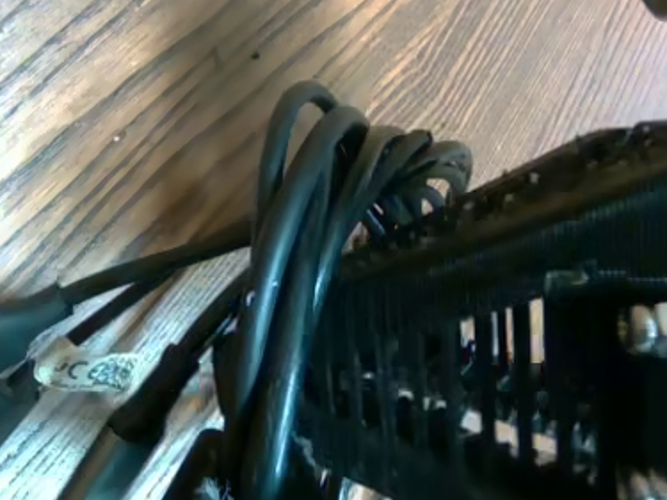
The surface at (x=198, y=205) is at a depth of 150 mm.
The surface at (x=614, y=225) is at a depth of 69 mm.
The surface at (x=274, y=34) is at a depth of 163 mm.
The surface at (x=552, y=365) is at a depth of 77 mm.
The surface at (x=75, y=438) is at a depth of 130 mm.
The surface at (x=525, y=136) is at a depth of 292 mm.
